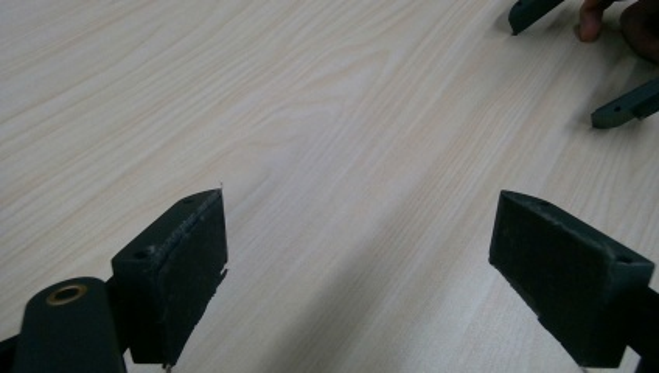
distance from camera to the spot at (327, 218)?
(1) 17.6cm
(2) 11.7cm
(1) 17.6cm
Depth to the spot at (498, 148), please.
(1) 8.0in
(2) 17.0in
(1) 8.0in
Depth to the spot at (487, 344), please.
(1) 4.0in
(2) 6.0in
(2) 6.0in
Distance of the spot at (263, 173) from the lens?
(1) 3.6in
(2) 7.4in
(2) 7.4in
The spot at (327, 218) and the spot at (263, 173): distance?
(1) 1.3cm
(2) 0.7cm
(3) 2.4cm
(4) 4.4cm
(4) 4.4cm
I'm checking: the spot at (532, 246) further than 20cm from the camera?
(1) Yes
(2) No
(2) No
